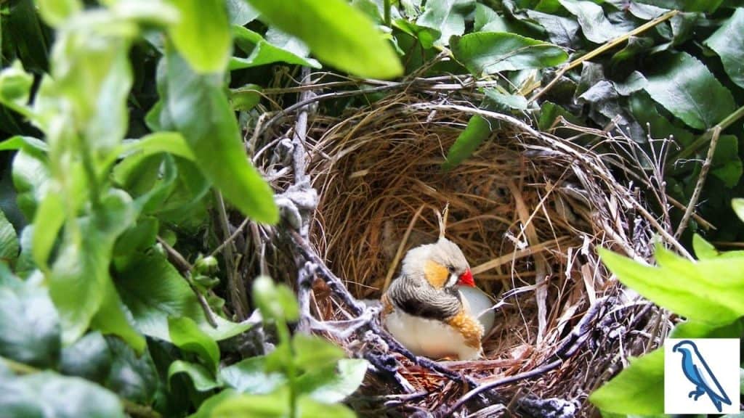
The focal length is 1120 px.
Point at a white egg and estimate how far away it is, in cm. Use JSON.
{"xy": [479, 306], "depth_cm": 74.2}
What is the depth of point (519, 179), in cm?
72.3
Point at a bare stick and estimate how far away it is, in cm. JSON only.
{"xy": [700, 183], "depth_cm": 58.4}
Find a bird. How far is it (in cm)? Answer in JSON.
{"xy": [433, 304], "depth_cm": 68.6}
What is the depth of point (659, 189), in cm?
64.6
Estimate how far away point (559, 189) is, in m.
0.693
